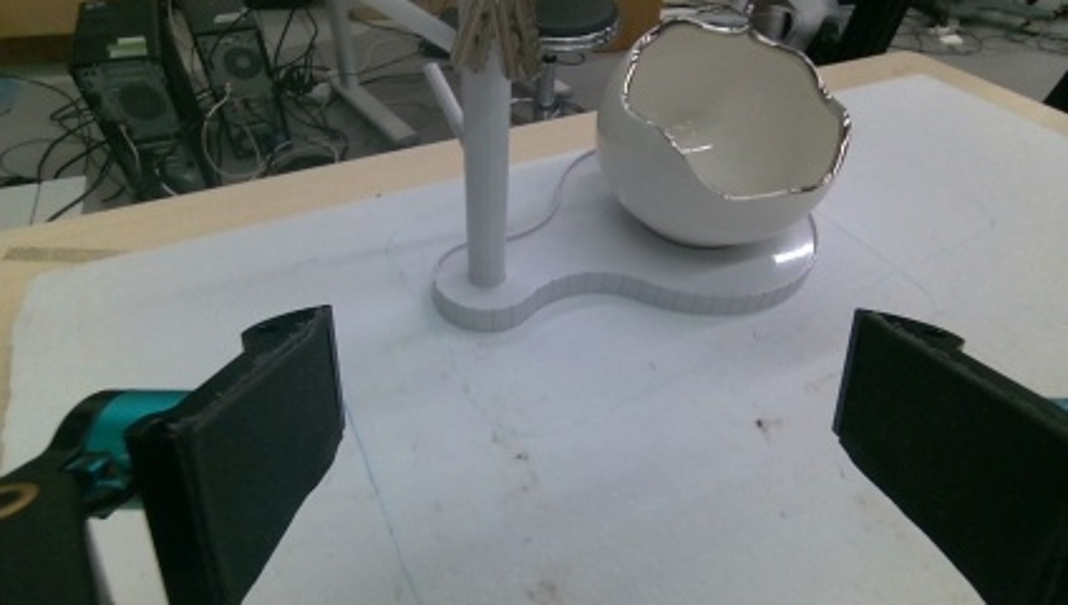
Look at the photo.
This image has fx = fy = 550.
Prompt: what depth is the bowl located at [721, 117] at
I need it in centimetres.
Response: 34.9

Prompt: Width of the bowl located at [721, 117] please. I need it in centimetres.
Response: 12.5

